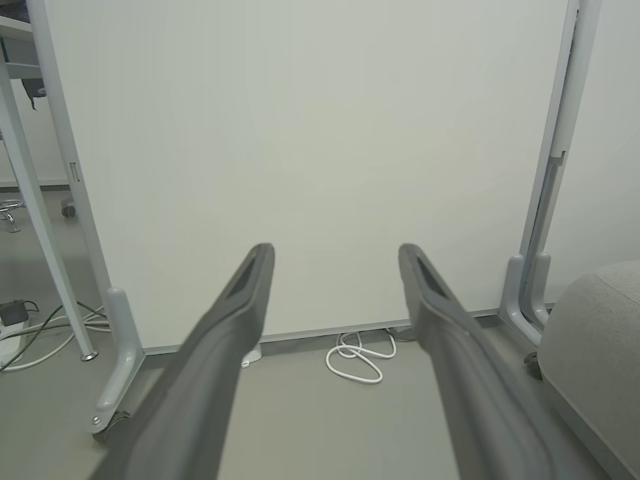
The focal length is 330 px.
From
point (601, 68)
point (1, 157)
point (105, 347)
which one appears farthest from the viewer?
point (1, 157)

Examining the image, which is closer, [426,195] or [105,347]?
[426,195]

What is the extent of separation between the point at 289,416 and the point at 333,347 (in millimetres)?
226

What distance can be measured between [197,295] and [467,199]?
66.3 cm

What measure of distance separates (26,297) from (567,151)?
69.57 inches

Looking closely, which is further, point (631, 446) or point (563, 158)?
point (563, 158)

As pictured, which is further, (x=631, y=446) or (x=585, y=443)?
(x=585, y=443)

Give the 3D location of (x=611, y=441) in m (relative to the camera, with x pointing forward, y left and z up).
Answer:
(0.454, -0.447, -0.312)

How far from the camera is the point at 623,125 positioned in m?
0.691

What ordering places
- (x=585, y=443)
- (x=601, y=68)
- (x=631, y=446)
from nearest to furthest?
(x=631, y=446) → (x=585, y=443) → (x=601, y=68)

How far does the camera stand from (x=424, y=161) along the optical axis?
0.693m

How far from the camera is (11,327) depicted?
100.2 cm

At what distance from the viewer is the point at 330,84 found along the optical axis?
2.028 feet

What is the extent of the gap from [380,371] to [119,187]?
0.704 metres

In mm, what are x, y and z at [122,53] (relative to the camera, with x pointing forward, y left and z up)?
(571, 344, 325)

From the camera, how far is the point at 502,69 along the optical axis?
24.82 inches

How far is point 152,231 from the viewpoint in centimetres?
70.0

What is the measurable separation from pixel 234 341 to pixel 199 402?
0.016 m

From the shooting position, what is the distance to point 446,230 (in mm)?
764

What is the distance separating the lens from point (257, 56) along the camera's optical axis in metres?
0.590

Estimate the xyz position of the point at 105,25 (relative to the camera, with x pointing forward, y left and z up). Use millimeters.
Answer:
(553, 365, 365)

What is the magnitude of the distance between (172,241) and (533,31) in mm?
866

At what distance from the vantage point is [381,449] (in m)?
0.622
